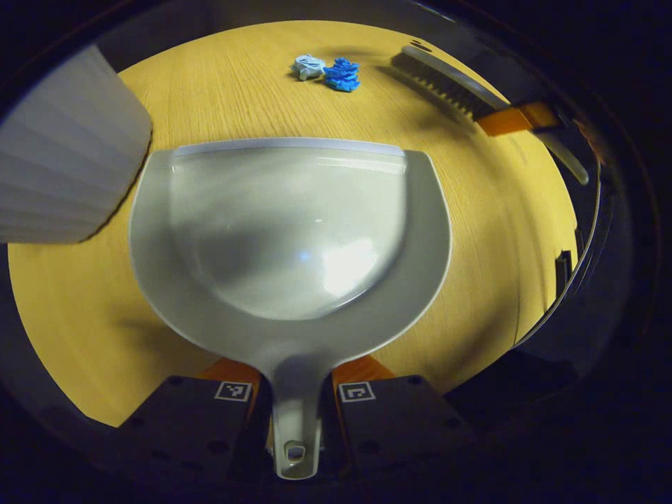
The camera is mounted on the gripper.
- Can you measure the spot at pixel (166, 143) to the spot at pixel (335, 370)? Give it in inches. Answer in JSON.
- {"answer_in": 9.8}
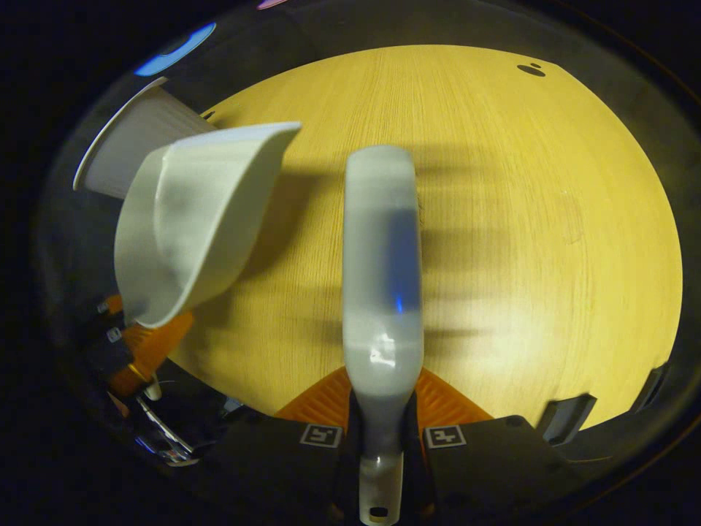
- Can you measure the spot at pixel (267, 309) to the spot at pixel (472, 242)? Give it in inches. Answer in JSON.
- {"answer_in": 8.2}
